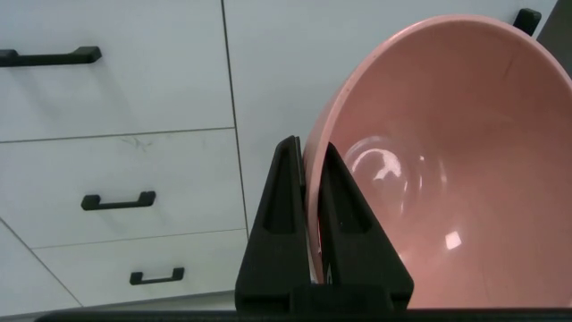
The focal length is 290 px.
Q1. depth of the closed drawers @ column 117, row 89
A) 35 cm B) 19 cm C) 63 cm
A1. A) 35 cm

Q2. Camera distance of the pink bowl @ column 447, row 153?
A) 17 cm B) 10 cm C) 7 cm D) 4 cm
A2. A) 17 cm

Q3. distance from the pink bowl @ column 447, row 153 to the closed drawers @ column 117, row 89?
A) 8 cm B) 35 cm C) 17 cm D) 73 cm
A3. B) 35 cm

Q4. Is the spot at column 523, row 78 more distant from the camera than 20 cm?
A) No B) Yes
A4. A) No

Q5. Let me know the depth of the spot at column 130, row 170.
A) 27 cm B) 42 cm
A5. B) 42 cm

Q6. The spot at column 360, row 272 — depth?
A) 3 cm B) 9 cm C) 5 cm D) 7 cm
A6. D) 7 cm

